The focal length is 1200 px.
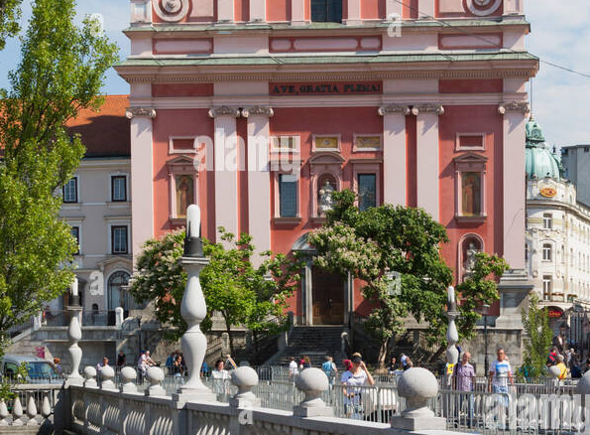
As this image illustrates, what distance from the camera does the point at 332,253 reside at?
138 feet

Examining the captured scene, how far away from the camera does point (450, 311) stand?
1564 inches

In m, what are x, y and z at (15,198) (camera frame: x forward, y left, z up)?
(17.69, 4.17, 0.29)

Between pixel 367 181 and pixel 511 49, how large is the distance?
311 inches

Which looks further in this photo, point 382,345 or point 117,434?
point 382,345

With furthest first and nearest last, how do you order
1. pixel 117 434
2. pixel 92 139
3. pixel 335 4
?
pixel 92 139 → pixel 335 4 → pixel 117 434

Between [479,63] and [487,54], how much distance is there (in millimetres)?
572

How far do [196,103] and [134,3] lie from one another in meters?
5.00

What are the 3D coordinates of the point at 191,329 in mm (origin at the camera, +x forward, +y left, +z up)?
(13880, 1200, -1297)

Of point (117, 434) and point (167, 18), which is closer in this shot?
point (117, 434)

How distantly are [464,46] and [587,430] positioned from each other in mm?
44447

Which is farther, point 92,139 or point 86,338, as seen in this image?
point 92,139

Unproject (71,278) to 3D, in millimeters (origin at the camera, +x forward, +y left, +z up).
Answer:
(19135, 3593, -982)

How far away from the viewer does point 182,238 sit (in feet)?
145

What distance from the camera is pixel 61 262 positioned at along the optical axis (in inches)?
773

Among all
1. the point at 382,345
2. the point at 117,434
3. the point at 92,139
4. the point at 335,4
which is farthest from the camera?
the point at 92,139

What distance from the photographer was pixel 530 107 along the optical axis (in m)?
49.0

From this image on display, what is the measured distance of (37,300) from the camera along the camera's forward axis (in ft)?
59.6

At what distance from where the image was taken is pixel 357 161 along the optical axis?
49179 millimetres

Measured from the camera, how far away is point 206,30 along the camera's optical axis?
4917cm

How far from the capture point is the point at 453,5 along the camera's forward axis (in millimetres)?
49473

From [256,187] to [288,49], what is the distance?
19.2 ft

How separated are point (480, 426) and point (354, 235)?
1154 inches
